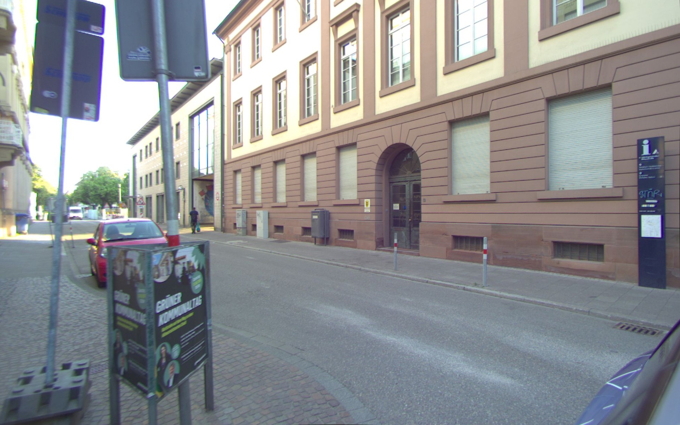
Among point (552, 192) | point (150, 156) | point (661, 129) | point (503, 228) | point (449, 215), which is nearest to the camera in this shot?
point (661, 129)

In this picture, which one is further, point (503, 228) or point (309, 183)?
point (309, 183)

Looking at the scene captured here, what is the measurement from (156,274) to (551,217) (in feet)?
30.8

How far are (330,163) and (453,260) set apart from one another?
273 inches

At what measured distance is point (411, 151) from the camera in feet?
47.6

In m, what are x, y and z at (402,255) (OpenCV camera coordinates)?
(2.16, 1.46, 11.29)

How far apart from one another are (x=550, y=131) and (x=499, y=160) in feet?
4.37

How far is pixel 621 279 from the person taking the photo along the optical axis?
7232 millimetres

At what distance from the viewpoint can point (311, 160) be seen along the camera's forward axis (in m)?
16.6

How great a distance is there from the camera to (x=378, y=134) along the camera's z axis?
12.9 m

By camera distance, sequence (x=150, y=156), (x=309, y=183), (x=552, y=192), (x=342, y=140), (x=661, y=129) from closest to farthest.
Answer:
(x=661, y=129), (x=552, y=192), (x=342, y=140), (x=309, y=183), (x=150, y=156)

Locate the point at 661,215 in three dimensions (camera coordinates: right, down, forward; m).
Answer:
(6.20, 0.14, 6.68)

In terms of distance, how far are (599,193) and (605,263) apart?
1444 millimetres

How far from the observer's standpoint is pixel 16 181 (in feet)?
81.0

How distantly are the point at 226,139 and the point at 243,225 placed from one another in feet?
21.7

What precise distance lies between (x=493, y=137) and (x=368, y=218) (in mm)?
5396

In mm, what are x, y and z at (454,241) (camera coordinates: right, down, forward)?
(3548, 948, 10470)

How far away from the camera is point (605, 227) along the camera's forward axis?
299 inches

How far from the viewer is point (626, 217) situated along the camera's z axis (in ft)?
24.1

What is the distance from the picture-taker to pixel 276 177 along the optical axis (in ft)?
62.7

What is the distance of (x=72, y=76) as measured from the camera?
256 centimetres

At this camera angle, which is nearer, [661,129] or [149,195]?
[661,129]
